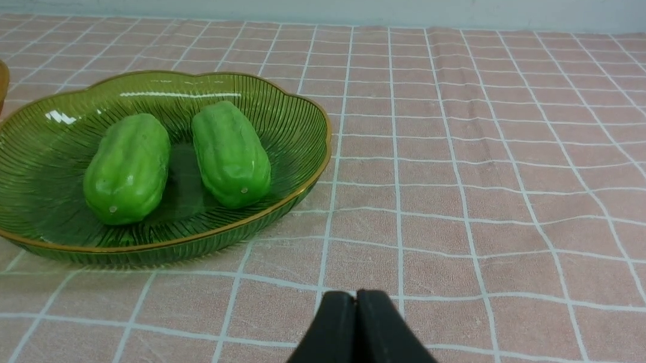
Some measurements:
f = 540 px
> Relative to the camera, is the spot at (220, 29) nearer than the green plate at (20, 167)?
no
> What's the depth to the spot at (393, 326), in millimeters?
97 millimeters
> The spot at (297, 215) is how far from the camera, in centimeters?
37.6 centimeters
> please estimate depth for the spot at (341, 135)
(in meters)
0.475 meters
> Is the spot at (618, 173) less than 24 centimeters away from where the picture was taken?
no
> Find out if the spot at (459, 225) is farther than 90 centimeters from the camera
no
